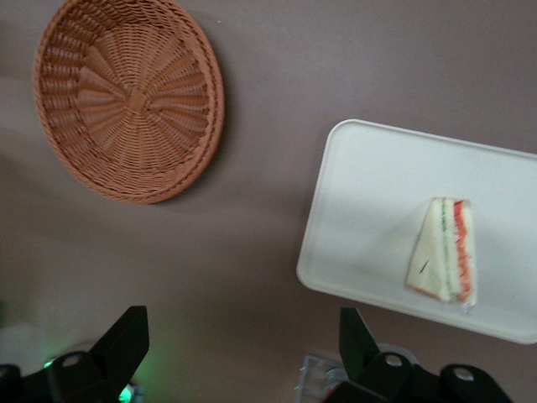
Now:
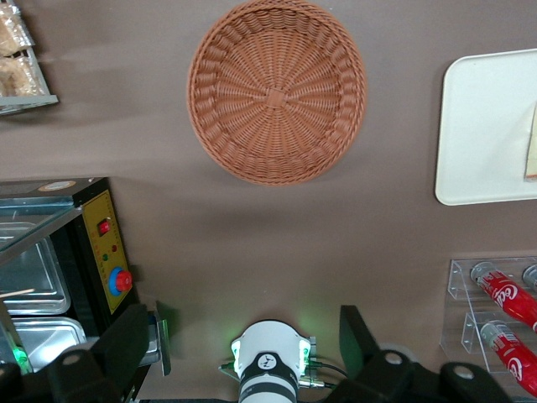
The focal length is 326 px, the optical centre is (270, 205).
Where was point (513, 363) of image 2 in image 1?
out of view
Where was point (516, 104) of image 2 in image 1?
[407, 194]
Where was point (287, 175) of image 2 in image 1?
[126, 191]
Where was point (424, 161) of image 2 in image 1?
[293, 227]
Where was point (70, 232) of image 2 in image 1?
out of view
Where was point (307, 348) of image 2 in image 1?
[127, 396]
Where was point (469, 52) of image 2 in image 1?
[362, 116]
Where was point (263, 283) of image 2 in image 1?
[97, 305]
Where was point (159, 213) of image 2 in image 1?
[5, 190]
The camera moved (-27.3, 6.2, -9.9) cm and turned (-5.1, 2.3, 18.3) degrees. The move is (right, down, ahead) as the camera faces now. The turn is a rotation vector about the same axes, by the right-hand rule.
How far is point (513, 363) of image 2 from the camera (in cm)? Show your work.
Same point in image 1: out of view, so can't triangulate
Depth ≈ 56.9 cm
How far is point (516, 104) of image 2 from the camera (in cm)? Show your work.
Same point in image 1: (407, 194)
Lens distortion: small
With the camera's turn undone = (407, 194) rotated by (5.1, -2.3, -18.3) degrees = (379, 125)
Parallax in x = 379 - 516 = -137 px
Pixels from centre = 379 - 270 = 109 px
Depth = (focal length · move right - pixels from centre · move ahead) / parallax = (326 · (-27.3) - 109 · (-9.9)) / (-137) = (-8899.8 - (-1079.1)) / (-137) = -7820.7 / (-137) = 57.1 cm
